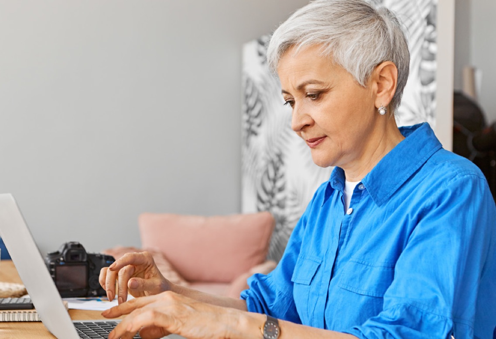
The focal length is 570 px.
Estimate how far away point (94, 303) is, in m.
1.466
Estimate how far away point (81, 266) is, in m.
1.573
